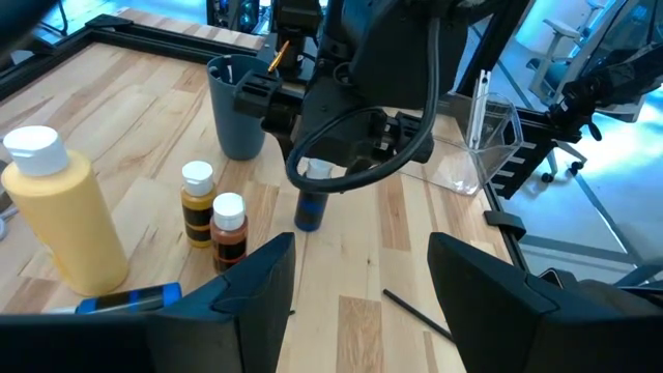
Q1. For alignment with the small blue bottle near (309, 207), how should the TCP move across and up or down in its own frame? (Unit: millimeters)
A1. left 39 millimeters and down 93 millimeters

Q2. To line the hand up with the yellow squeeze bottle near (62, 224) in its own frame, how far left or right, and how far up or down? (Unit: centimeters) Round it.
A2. left 20 centimeters and down 5 centimeters

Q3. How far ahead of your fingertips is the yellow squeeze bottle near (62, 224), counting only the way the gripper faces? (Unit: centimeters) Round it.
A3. approximately 12 centimeters

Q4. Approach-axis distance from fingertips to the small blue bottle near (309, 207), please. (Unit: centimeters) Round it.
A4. approximately 25 centimeters

